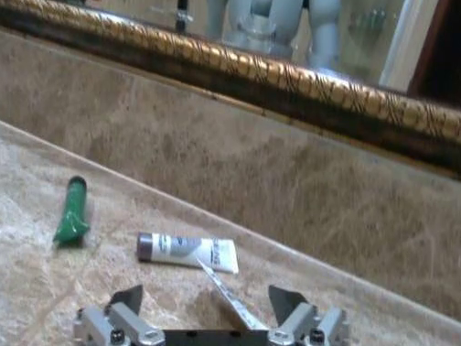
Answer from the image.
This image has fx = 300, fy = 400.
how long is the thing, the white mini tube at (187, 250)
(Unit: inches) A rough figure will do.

My estimate is 5 in.

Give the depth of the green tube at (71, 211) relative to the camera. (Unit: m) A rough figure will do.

The camera is 0.32 m from the green tube at (71, 211).

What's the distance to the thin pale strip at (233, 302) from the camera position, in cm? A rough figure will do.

The camera is 28 cm from the thin pale strip at (233, 302).

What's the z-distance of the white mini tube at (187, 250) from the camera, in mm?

Depth: 320 mm.

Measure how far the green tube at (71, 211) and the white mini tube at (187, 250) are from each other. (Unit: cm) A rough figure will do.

~13 cm

